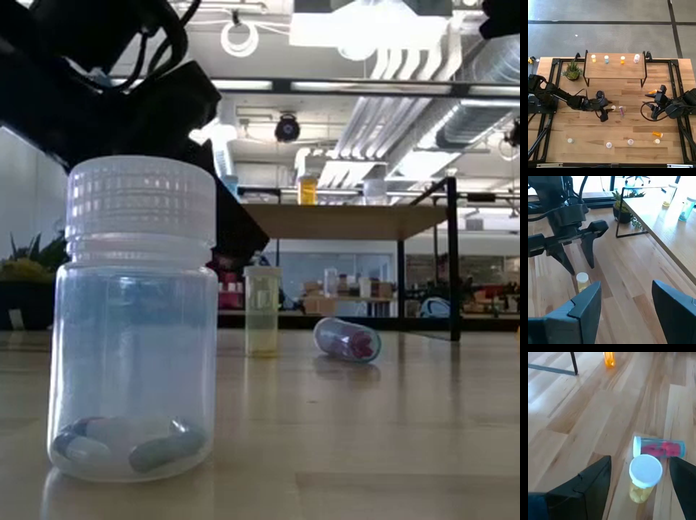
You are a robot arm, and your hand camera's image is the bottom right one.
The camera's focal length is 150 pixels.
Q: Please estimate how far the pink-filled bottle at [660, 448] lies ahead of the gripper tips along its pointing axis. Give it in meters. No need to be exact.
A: 0.07 meters
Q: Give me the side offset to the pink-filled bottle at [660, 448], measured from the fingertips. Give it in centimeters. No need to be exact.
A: Right: 3 centimeters
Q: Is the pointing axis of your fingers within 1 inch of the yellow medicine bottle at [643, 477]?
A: Yes
